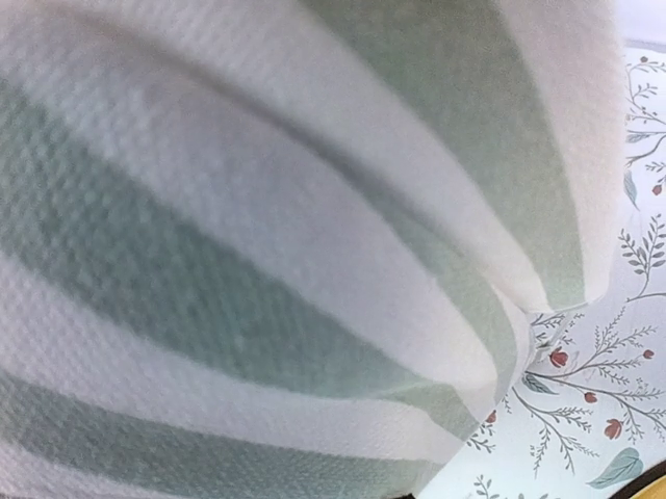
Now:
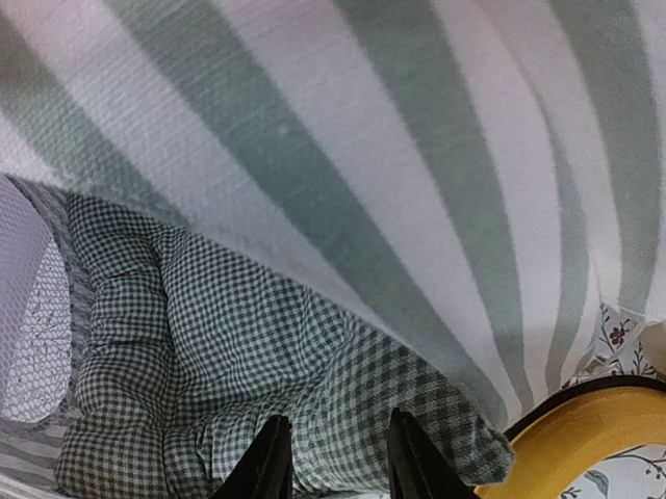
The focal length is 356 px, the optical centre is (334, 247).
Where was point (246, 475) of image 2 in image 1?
on the gripper
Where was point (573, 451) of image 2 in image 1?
out of view
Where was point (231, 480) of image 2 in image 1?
on the gripper
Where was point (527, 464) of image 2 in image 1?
out of view
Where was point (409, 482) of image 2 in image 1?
on the gripper
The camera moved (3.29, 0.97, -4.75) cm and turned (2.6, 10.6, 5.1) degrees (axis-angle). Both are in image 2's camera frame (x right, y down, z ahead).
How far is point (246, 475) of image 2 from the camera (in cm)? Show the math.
Match in image 1: it moves with the camera, so can't triangulate
Estimated depth ≈ 6.3 cm
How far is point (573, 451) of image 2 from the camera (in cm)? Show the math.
Match in image 1: out of view, so can't triangulate
Estimated depth ≈ 13.8 cm
